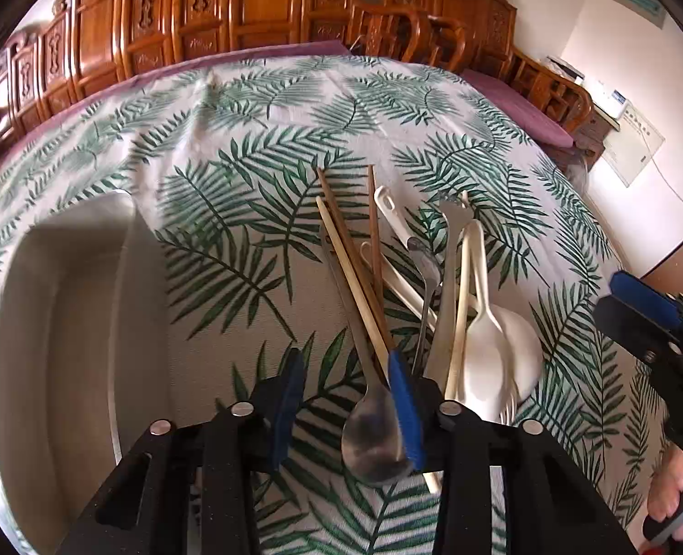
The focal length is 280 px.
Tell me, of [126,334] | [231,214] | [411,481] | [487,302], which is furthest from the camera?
[231,214]

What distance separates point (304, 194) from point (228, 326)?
110 mm

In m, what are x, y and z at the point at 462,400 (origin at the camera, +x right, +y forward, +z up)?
(0.060, 0.120, -0.060)

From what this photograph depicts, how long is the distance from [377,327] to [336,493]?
8.9cm

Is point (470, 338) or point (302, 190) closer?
point (470, 338)

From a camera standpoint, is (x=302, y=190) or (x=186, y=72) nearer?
(x=302, y=190)

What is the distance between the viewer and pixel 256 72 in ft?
1.097

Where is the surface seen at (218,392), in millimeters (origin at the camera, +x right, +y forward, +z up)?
(-64, 126, -58)

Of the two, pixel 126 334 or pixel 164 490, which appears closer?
pixel 164 490

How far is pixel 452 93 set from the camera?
0.379 metres

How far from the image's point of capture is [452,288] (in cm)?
16.2

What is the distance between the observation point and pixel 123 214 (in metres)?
0.127

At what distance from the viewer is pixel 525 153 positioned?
0.310m

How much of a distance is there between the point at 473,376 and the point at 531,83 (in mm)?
1426

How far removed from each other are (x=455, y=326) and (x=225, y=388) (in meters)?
0.127

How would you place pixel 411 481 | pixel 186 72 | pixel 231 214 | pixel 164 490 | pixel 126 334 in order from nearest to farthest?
pixel 164 490 < pixel 126 334 < pixel 411 481 < pixel 231 214 < pixel 186 72

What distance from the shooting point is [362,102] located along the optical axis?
29.7 centimetres

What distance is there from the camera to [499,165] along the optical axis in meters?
0.269

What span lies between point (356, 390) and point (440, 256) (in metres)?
0.107

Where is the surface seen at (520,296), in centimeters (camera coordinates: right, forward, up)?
(13.3, 17.9, -1.4)

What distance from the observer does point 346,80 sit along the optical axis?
33.4 cm

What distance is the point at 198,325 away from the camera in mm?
142

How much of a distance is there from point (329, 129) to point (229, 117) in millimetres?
113
